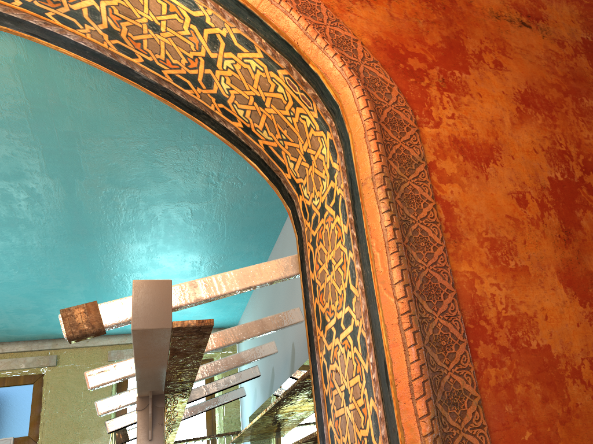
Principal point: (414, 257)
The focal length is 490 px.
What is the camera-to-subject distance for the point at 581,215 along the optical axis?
110 inches

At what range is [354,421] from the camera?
89.6 inches

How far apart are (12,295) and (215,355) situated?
11.2ft

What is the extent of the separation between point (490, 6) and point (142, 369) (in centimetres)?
319

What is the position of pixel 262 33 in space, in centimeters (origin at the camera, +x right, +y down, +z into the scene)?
(-80, -115, 252)

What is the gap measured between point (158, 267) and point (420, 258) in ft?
17.8

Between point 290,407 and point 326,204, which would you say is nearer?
point 326,204

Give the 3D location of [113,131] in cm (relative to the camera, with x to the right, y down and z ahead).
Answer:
(-249, -103, 403)

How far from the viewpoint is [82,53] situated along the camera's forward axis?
307cm

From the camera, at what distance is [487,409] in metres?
2.01

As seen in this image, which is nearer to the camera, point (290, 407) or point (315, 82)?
point (315, 82)

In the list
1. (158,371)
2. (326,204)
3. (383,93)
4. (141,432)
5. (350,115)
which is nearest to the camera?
(350,115)

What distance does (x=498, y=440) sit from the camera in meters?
1.97

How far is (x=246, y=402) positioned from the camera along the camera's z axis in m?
8.29

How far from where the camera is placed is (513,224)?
8.29ft

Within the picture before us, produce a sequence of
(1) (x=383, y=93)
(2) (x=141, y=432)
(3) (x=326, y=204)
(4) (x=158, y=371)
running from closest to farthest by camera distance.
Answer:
(1) (x=383, y=93) → (3) (x=326, y=204) → (4) (x=158, y=371) → (2) (x=141, y=432)

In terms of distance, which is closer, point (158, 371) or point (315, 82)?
point (315, 82)

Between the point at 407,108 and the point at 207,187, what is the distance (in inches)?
127

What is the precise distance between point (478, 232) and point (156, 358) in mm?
1974

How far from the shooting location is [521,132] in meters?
2.88

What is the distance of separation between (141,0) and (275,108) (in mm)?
878

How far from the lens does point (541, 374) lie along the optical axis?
86.6 inches

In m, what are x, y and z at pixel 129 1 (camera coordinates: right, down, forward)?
(-1.58, -1.39, 2.68)
